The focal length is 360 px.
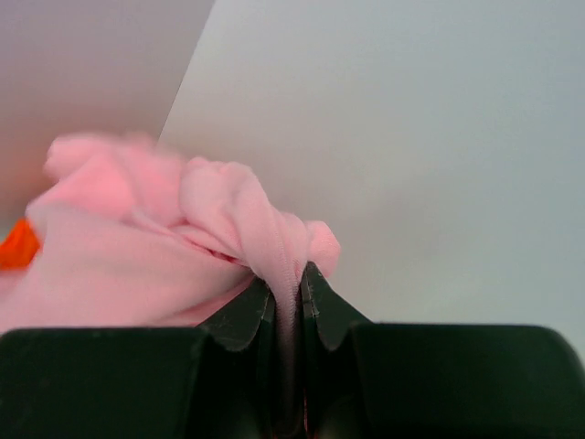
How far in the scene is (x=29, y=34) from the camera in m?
0.26

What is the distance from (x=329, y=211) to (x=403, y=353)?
30.1 centimetres

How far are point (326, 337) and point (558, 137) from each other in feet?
0.70

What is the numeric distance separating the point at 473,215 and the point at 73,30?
1.085 feet

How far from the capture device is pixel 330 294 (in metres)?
0.10

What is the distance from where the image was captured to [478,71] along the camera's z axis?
0.727 ft

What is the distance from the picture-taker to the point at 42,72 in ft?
0.96

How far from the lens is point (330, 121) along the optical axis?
0.30 meters

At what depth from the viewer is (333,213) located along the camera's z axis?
0.33 metres

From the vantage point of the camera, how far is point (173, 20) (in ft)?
1.08

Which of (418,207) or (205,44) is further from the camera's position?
(205,44)

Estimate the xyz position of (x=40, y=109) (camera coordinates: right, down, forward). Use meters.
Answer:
(-0.224, -0.098, 0.321)

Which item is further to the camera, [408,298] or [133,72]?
[133,72]

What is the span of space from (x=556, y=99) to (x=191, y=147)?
35.9 centimetres

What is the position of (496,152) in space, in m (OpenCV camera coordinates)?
(0.132, -0.042, 0.228)

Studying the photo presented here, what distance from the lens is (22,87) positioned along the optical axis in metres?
0.29

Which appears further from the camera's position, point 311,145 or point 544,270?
point 311,145
